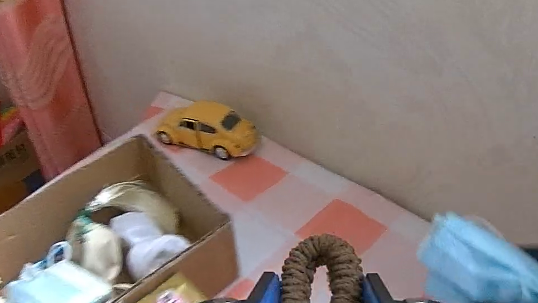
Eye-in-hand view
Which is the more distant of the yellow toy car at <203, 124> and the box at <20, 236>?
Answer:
The yellow toy car.
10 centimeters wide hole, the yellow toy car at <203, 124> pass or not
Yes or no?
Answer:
Yes.
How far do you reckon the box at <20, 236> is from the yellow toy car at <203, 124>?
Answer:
Roughly 8.1 inches.
